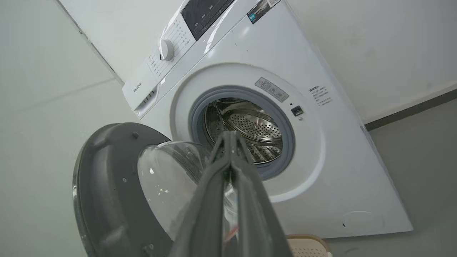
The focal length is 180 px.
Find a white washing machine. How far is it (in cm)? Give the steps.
Pixel: (234, 74)
Edge pixels: (167, 26), (404, 208)
Size in the image = √((404 - 167)² + (208 - 26)²) = 299 px
Actual size ≈ 78.1 cm
Distance from the camera = focal length · actual size / size in the image = 180 · 78.1 / 299 = 47.0 cm
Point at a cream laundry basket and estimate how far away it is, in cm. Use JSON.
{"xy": [308, 246], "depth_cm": 52.7}
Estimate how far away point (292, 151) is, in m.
0.491
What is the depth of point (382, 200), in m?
0.441
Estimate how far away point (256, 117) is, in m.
0.907
